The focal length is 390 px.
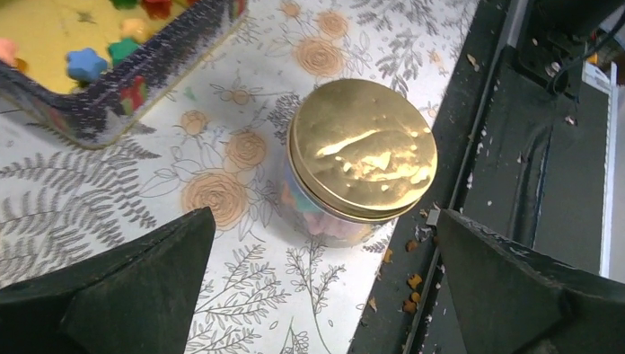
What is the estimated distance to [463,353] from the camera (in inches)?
9.39

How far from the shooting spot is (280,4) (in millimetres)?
328

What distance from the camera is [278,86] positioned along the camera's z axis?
0.291m

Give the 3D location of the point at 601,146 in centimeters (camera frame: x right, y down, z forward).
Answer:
(26.7, -2.9, 34.2)

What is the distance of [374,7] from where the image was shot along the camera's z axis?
354 millimetres

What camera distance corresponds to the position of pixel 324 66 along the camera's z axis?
0.310 metres

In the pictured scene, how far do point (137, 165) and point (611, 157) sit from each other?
396 mm

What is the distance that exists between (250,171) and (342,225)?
0.080m

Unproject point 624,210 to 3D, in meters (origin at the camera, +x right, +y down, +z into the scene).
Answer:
(0.267, 0.029, 0.317)

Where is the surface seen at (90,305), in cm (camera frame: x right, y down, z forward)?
(-4.2, 2.4, 7.5)

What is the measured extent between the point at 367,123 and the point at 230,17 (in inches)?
5.73

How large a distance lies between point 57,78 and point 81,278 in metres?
0.220

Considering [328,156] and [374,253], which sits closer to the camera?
[328,156]

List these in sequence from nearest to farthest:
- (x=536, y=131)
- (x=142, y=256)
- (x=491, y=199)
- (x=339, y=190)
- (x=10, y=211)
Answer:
1. (x=142, y=256)
2. (x=339, y=190)
3. (x=10, y=211)
4. (x=491, y=199)
5. (x=536, y=131)

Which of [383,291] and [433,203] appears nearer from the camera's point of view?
[383,291]

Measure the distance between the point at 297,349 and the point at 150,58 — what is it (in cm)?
18.7

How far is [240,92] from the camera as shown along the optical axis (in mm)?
281

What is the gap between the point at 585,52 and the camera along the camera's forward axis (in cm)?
39.1

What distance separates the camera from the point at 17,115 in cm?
23.8

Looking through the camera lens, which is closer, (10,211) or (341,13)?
(10,211)

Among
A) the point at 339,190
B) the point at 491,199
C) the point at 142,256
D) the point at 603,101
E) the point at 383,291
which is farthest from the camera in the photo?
the point at 603,101

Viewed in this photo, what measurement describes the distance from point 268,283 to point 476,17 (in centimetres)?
35.7

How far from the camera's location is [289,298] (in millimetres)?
229
